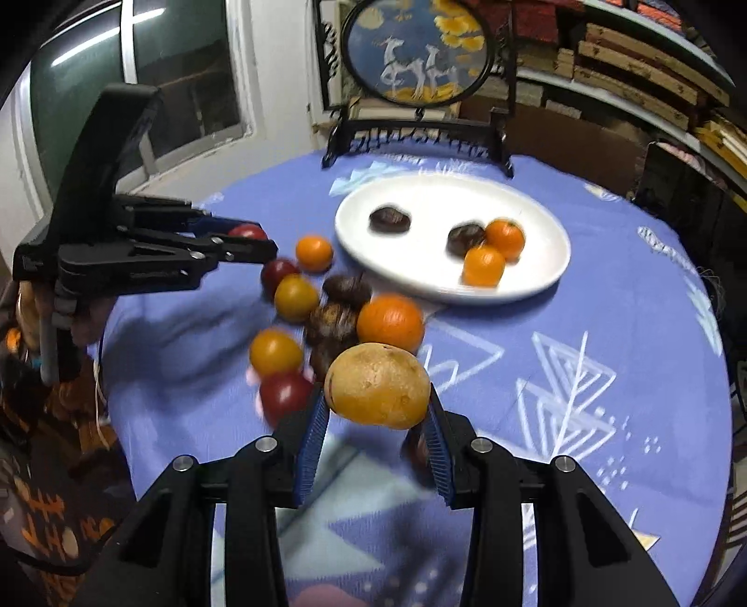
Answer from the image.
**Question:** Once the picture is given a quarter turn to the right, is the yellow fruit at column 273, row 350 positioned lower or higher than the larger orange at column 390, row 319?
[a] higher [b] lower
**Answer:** a

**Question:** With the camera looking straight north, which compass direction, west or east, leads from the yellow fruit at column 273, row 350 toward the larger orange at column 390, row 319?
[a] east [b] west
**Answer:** a

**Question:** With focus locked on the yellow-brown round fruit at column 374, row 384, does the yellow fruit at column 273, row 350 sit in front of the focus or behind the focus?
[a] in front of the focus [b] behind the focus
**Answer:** b

